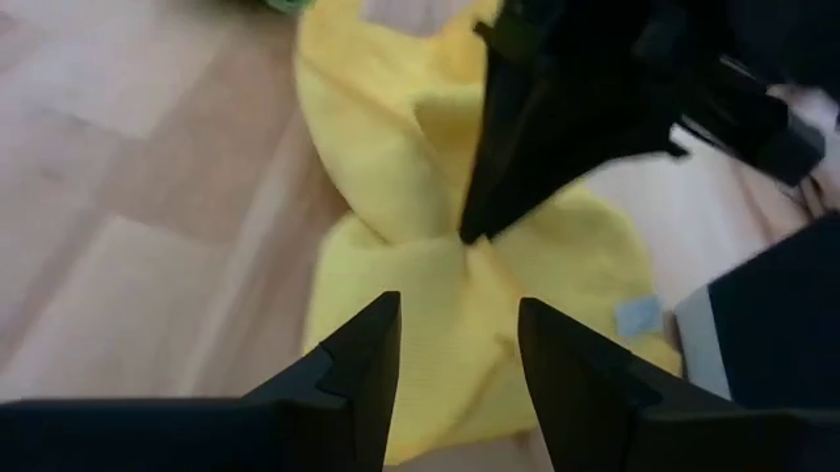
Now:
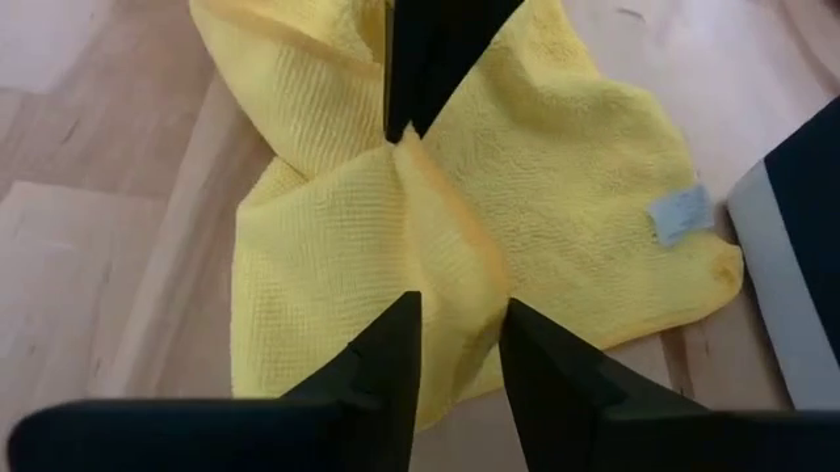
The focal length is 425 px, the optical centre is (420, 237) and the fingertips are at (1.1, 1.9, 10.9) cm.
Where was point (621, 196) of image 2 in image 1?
[596, 294]
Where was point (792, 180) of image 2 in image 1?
[728, 308]
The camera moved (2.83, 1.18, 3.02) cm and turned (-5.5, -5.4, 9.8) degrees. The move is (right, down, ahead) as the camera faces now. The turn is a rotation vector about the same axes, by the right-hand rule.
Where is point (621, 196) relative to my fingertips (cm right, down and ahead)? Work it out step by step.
Match in image 1: (596, 294)
Lens distortion: small
Without the rotation = (596, 294) rotated by (5.5, 5.4, -9.8) degrees = (648, 219)
Shift in x = 648 - 621 = 27 px
Pixels from centre = 648 - 420 = 228 px
Depth = (focal length * move right - pixels from centre * move ahead) / shift = (425 * 2.83 - 228 * 3.02) / 27 = (1202.75 - 688.56) / 27 = 514.19 / 27 = 19.0 cm
Right of the camera = (x - centre x) * depth / focal length = (621 - 420) * 19.0 / 425 = 9.0 cm
Down from the camera = (y - centre y) * depth / focal length = (196 - 237) * 19.0 / 425 = -1.8 cm
From the fingertips = (right, down, depth) - fingertips = (9.0, -1.8, 19.0) - (1.1, 1.9, 10.9) = (7.9, -3.7, 8.1) cm
Would closing now pinch that exact spot? no
